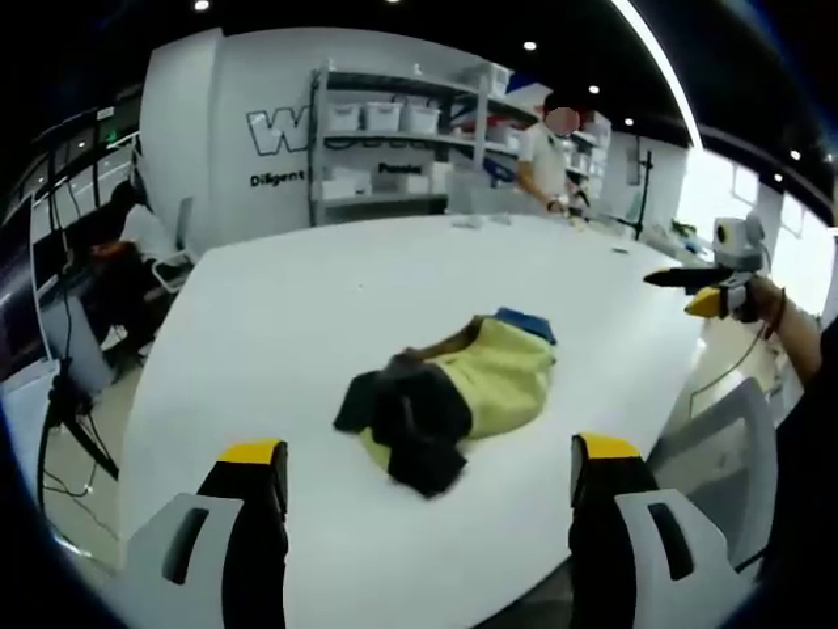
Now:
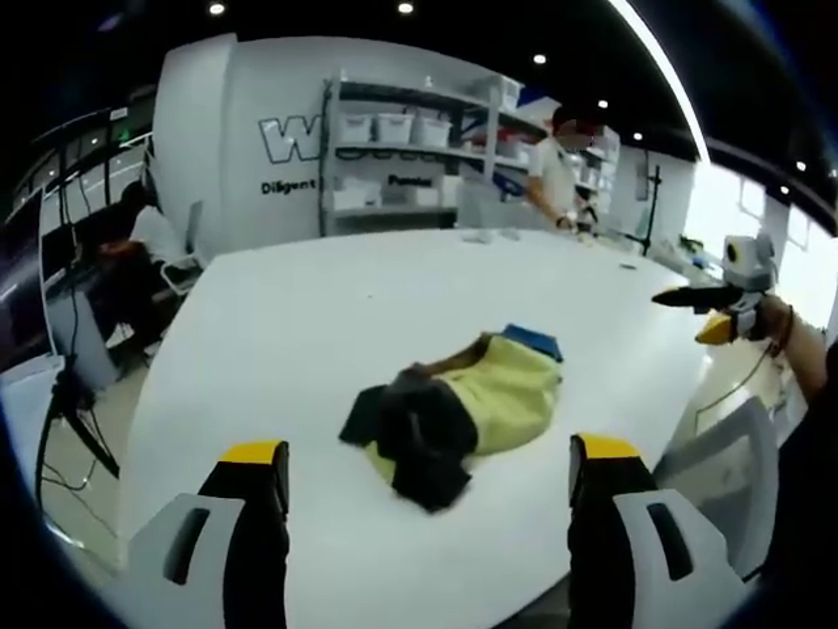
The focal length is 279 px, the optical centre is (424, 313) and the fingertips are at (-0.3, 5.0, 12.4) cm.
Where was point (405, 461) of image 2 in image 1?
[399, 447]
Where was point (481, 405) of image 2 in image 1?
[474, 388]
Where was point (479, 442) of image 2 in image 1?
[474, 425]
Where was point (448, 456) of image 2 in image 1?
[441, 442]
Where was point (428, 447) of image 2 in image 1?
[421, 433]
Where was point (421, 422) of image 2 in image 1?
[413, 406]
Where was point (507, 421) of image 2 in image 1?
[500, 404]
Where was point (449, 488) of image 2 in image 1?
[444, 473]
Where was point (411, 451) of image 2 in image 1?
[404, 437]
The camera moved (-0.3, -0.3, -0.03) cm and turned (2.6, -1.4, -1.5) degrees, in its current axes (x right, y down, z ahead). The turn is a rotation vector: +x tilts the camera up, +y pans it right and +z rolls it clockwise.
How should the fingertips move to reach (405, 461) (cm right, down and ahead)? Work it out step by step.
Same point in image 1: (399, 447)
Lens distortion: small
Without the rotation = (399, 447) rotated by (-2.6, 1.4, 1.5) degrees = (402, 462)
Parallax in x = 402 - 405 = -3 px, too small to triangulate
Depth ≈ 23.1 cm
Right of the camera ≈ -1.8 cm
Down from the camera ≈ 13.7 cm
From the fingertips = (right, down, depth) - fingertips = (-1.8, 13.7, 23.1) - (-0.3, 5.0, 12.4) = (-1.5, 8.7, 10.7) cm
If I closed now, would that point be between the fingertips? no
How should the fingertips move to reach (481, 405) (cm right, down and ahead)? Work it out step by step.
Same point in image 1: (474, 388)
Lens distortion: small
Without the rotation = (474, 388) rotated by (-2.6, 1.4, 1.5) degrees = (480, 404)
Parallax in x = 480 - 481 = -1 px, too small to triangulate
Depth ≈ 29.4 cm
Right of the camera ≈ 6.3 cm
Down from the camera ≈ 10.2 cm
From the fingertips = (right, down, depth) - fingertips = (6.3, 10.2, 29.4) - (-0.3, 5.0, 12.4) = (6.6, 5.2, 17.0) cm
If I closed now, would that point be between the fingertips? no
